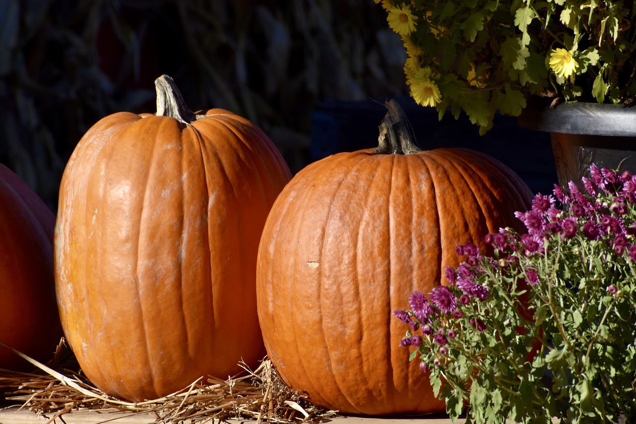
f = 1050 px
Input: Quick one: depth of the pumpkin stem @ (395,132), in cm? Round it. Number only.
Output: 122
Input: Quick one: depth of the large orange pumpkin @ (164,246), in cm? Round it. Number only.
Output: 120
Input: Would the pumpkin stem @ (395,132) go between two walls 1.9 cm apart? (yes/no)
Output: no
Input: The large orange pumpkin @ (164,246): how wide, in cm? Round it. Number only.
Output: 23
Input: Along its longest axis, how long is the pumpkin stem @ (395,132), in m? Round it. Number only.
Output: 0.06
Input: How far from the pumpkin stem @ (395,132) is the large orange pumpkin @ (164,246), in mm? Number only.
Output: 297
